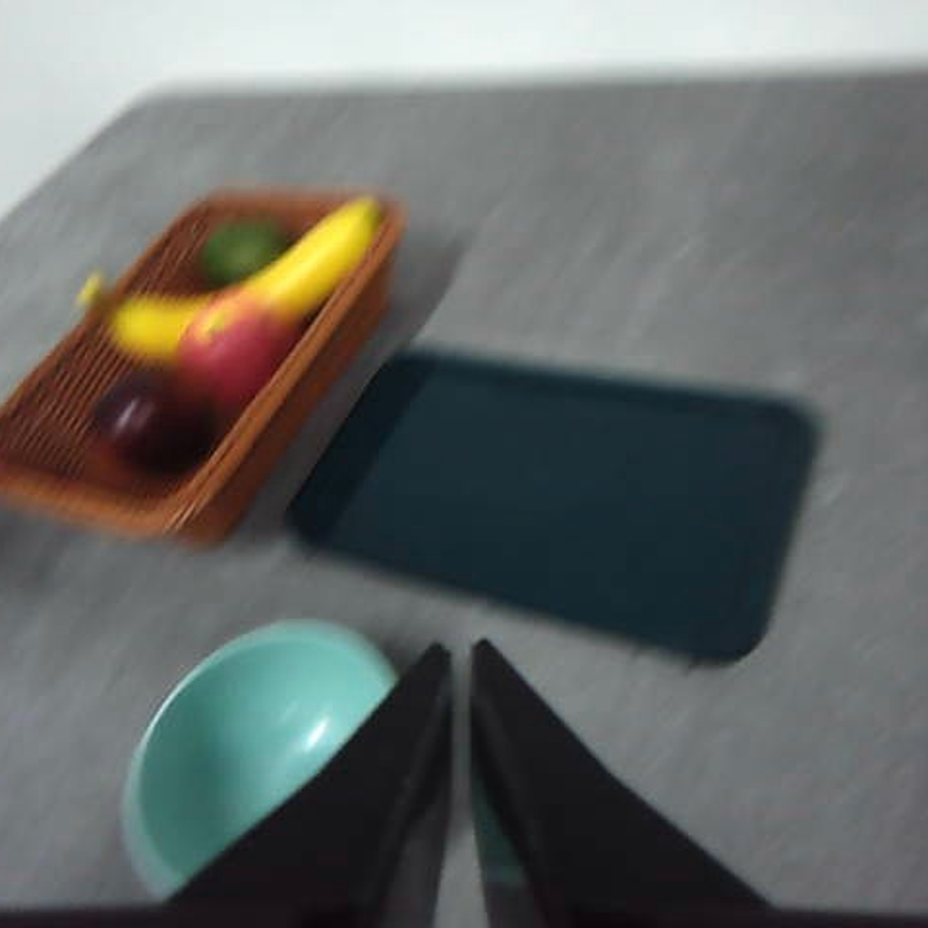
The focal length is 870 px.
After a 23 cm push forward along its pointing axis, is the end effector still shy of the round glossy dark maroon plum? Yes
What lateral and vertical jog brings the TCP onto the line toward the bowl at pixel (261, 714) in centimetres? Reply in plain English. To line the gripper up with the bowl at pixel (261, 714), it should move 9.2 cm to the left and 18.9 cm down.
Does the round glossy dark maroon plum sit on the left-hand side of the gripper in this picture? Yes
With 30 cm more along my pointing direction, would I still be short of the bowl at pixel (261, 714)? No
